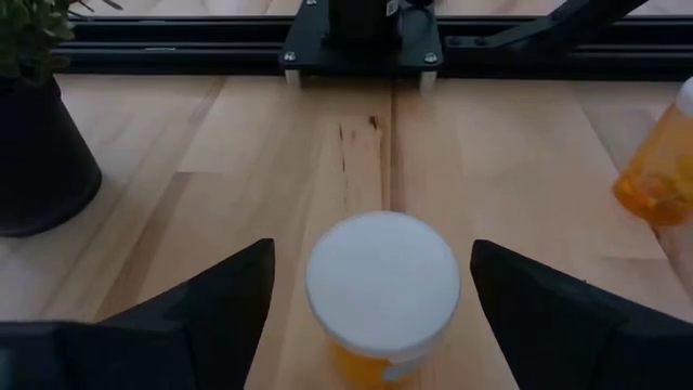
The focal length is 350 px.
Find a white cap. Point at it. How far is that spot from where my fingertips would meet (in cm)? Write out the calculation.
Where the fingertips would meet: pixel (381, 259), depth ~ 11.0 cm
White cap: pixel (383, 269), depth ~ 10.2 cm
Ahead = object depth - fingertip depth = 10.2 - 11.0 = -0.8 cm
Right of the fingertips ~ 0.0 cm
Down from the fingertips ~ 0.2 cm
Total distance = sqrt(ahead**2 + right**2 + down**2) = sqrt((-0.8)**2 + 0.0**2 + 0.2**2) = 0.8 cm
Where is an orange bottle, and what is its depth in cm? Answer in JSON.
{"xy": [653, 185], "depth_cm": 17.9}
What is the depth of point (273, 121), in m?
0.258
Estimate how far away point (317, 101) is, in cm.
27.3
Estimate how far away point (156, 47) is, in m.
0.309
